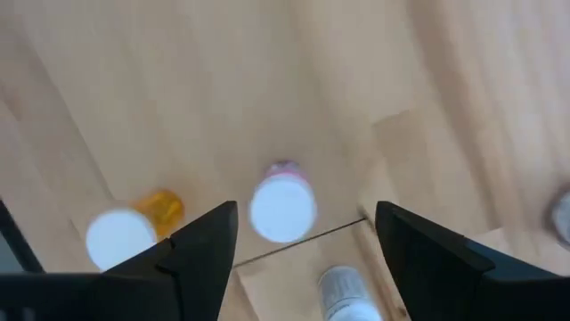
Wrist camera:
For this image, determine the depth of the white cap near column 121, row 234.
18.6 cm
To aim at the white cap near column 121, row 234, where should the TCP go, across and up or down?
left by 11.5 cm and down by 5.4 cm
